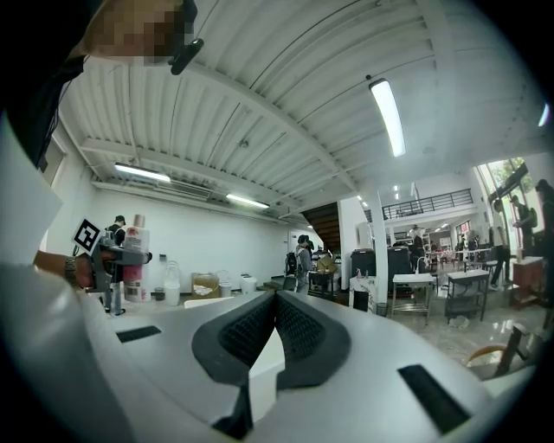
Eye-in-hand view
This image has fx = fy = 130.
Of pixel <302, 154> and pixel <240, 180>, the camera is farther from pixel <240, 180>.
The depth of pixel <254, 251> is 4.51 meters.
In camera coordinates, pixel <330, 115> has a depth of 1.32 meters.
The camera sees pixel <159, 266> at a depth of 2.57 meters.
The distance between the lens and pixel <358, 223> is 4.13 meters.
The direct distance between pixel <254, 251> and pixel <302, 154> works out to 3.51 meters.
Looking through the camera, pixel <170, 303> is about 2.18 meters away.
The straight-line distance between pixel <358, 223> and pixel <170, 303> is 5.92 meters.
